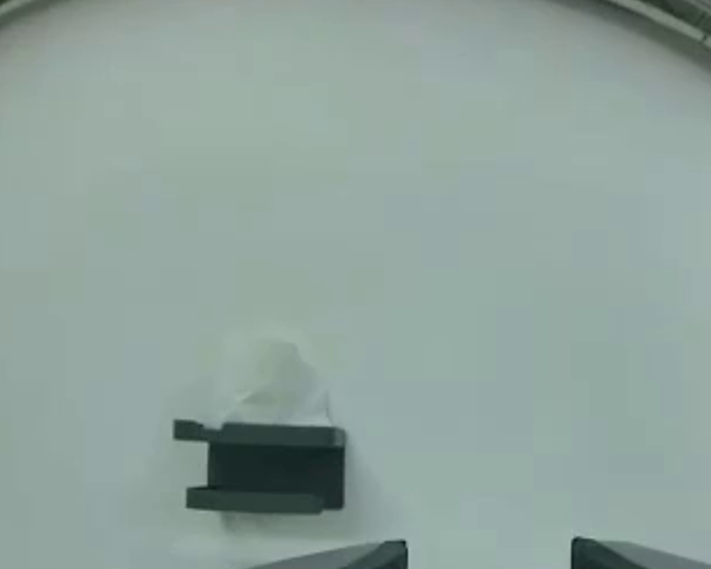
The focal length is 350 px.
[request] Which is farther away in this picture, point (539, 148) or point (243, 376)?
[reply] Point (539, 148).
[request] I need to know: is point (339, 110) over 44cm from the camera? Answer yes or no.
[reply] Yes.
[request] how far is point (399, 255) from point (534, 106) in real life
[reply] 49.3cm.
